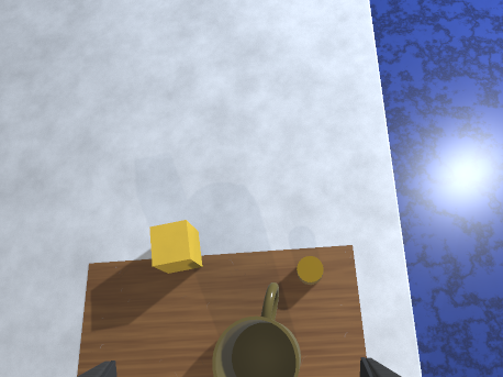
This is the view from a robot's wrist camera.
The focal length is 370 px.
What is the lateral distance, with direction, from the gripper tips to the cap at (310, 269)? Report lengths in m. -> right by 0.064 meters
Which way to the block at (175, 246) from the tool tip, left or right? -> left
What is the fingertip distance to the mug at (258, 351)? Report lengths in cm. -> 26.3 centimeters
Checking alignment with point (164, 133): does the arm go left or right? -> left
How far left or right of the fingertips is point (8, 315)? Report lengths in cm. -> left by 29.8 centimeters
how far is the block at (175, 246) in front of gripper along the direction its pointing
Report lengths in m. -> 0.251 meters
